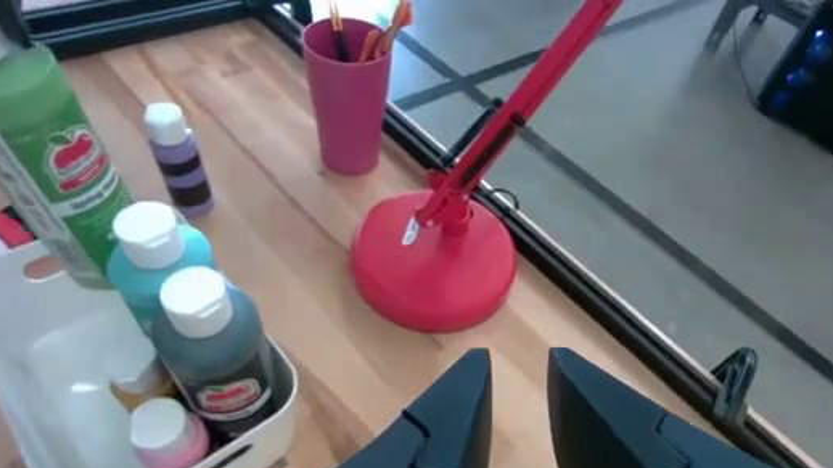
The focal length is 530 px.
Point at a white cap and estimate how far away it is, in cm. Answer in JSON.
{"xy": [192, 295], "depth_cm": 23.6}
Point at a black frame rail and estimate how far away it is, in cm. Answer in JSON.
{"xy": [92, 26], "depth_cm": 57.5}
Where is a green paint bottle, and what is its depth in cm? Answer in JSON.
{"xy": [39, 147], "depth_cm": 23.7}
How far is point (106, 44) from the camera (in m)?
0.580
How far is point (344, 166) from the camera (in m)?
0.522
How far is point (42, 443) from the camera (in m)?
0.317
